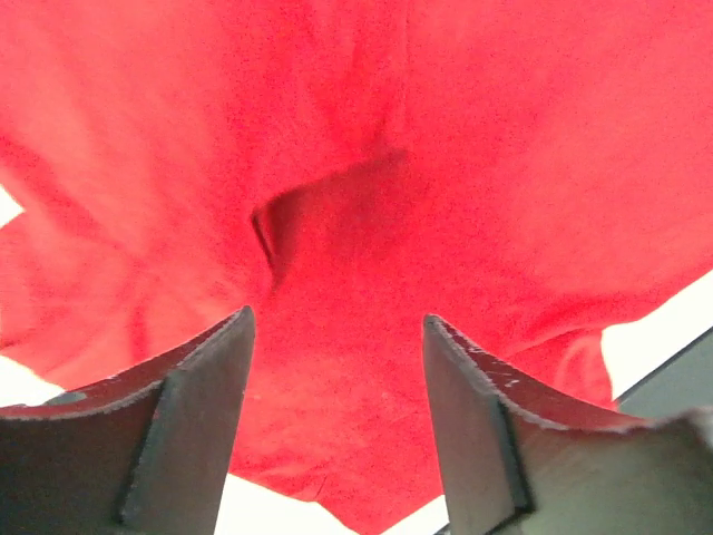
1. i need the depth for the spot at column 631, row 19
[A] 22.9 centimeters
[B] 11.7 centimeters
[A] 22.9 centimeters
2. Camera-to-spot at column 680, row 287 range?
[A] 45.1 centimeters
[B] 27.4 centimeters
[B] 27.4 centimeters
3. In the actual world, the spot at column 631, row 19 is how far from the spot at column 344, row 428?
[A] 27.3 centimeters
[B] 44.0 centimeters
[A] 27.3 centimeters
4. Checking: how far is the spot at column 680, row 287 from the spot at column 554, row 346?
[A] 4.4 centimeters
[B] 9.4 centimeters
[B] 9.4 centimeters
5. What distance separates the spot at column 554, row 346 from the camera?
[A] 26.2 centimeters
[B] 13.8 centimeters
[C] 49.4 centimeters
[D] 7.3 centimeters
[A] 26.2 centimeters
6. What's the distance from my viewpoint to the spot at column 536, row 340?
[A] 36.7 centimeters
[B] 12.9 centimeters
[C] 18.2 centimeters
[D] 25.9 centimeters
[D] 25.9 centimeters
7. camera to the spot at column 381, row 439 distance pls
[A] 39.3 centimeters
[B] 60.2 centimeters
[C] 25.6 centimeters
[C] 25.6 centimeters
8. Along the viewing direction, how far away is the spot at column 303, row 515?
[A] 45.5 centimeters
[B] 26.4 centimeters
[B] 26.4 centimeters
